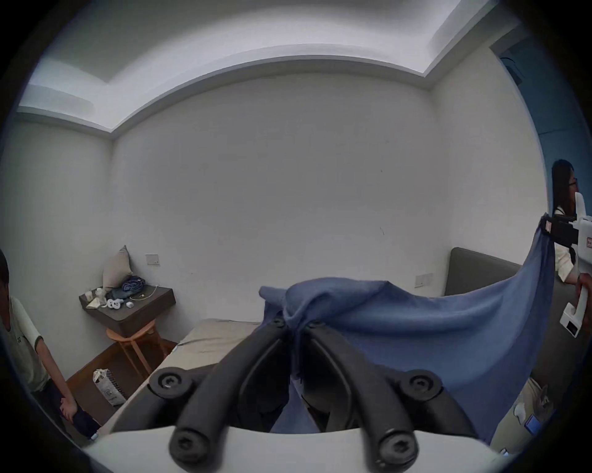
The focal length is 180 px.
Report the depth value at the point at <393, 150>. Use centimetres. Roughly is fine.
Answer: 97 cm
Report the depth value at the point at <372, 216>. Use centimetres. Roughly is fine.
Answer: 104 cm
Report the depth value at the point at <280, 197>. Use centimetres. Roughly is fine.
Answer: 106 cm
Report the depth value at the point at <321, 195>. Use centimetres. Roughly is fine.
Answer: 104 cm
Report the depth value at the point at <338, 155>. Use centimetres. Roughly is fine.
Answer: 100 cm
Report the depth value at the point at <195, 223>. Use centimetres. Roughly is fine.
Answer: 111 cm
How far is it from the point at <321, 195> over to the point at <215, 253>? Use centimetres. Roughly is fine.
Answer: 80 cm
